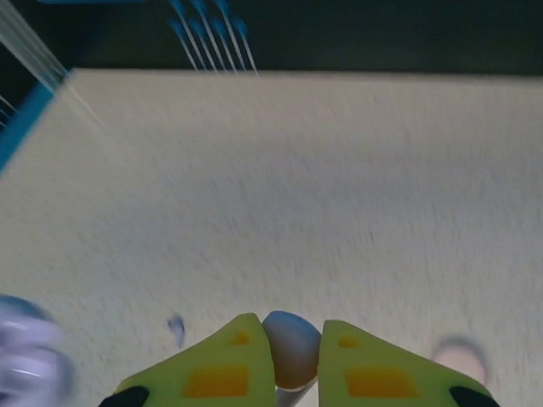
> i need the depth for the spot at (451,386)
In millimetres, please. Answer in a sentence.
The distance between the lens and the spot at (451,386) is 62 mm.
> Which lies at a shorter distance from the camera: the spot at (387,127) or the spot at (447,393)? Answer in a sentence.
From the camera's viewpoint, the closer of the spot at (387,127) and the spot at (447,393) is the spot at (447,393).
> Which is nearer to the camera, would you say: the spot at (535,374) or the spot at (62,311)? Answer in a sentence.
The nearer to the camera, of the spot at (535,374) and the spot at (62,311), is the spot at (535,374).
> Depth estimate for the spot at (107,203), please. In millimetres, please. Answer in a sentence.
In camera coordinates, the spot at (107,203) has a depth of 594 mm.
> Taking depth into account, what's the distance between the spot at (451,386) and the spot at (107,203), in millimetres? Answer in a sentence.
The actual distance between the spot at (451,386) and the spot at (107,203) is close to 593 mm.
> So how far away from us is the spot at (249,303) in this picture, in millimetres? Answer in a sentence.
The spot at (249,303) has a depth from the camera of 464 mm.
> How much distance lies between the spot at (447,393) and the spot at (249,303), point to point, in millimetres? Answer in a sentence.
The spot at (447,393) and the spot at (249,303) are 416 mm apart.
